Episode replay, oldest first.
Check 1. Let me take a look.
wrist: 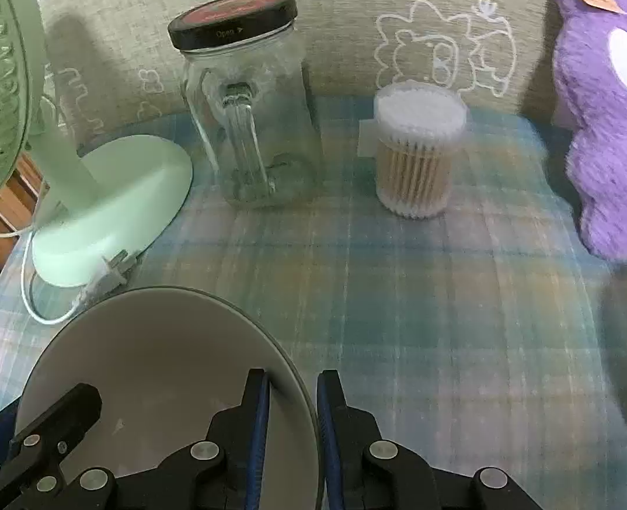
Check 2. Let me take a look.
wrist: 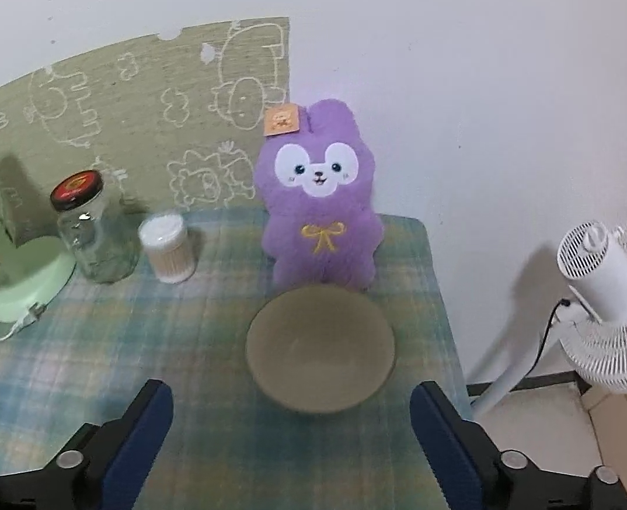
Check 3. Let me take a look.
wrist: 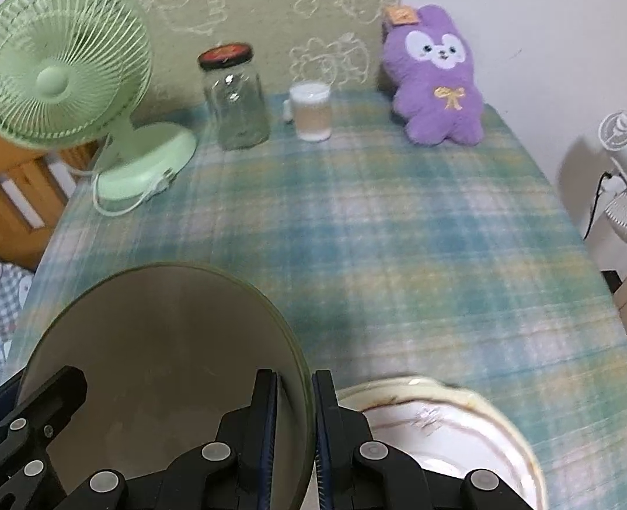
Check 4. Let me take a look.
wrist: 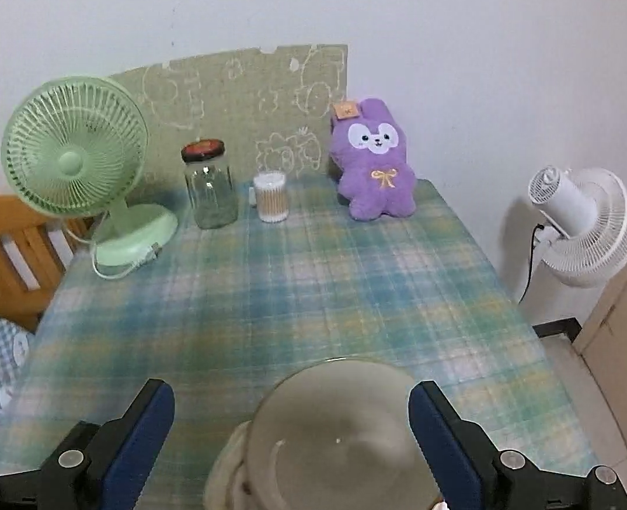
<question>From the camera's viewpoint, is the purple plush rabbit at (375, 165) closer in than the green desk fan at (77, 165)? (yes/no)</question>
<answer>no</answer>
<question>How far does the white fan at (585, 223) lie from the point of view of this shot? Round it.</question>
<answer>~61 cm</answer>
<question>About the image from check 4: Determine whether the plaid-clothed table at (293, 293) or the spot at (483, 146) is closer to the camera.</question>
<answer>the plaid-clothed table at (293, 293)</answer>
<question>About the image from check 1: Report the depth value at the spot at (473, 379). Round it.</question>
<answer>~17 cm</answer>
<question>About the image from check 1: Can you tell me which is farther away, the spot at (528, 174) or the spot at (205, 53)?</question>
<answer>the spot at (528, 174)</answer>
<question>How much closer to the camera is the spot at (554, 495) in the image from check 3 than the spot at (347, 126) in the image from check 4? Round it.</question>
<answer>40 cm</answer>
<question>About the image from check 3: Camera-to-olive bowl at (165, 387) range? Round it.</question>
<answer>~15 cm</answer>
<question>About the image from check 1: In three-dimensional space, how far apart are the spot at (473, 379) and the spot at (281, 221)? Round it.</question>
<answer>~16 cm</answer>
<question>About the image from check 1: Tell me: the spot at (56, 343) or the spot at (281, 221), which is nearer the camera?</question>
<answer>the spot at (56, 343)</answer>
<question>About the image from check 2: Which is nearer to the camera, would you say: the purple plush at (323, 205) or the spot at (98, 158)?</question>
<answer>the purple plush at (323, 205)</answer>
